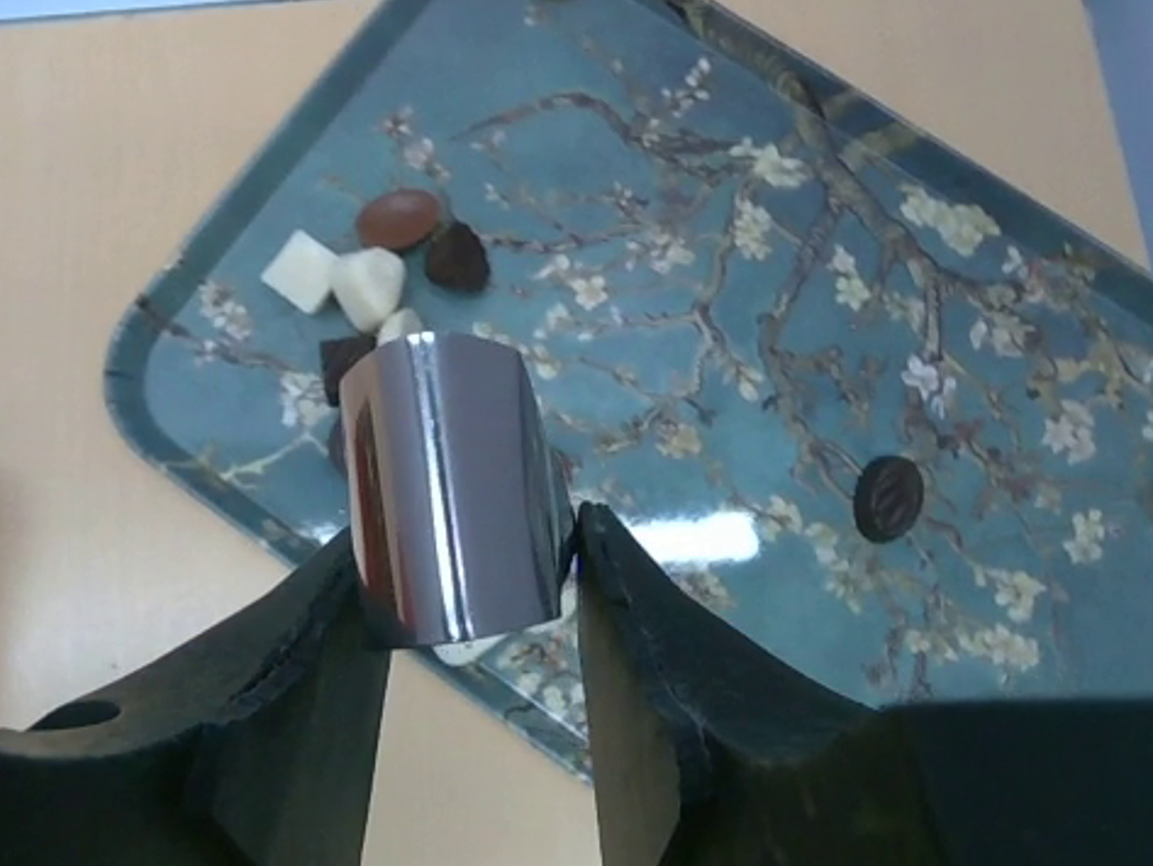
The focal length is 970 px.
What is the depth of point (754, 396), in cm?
40.6
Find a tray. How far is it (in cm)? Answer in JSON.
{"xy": [761, 291], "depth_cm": 41.6}
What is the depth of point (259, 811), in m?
0.070
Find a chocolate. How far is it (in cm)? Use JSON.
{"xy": [457, 267], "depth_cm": 40.1}
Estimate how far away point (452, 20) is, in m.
0.445
